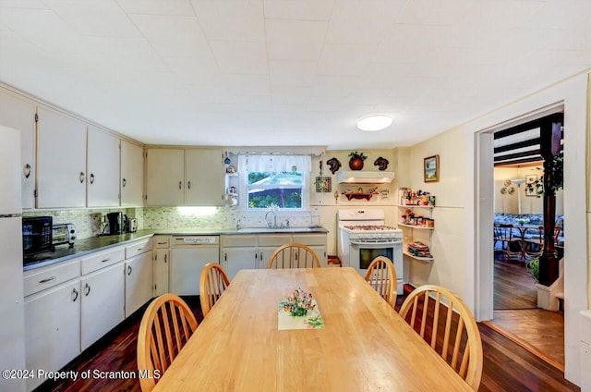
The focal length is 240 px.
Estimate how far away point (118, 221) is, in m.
3.094
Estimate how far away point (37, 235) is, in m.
1.955
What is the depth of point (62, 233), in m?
2.414
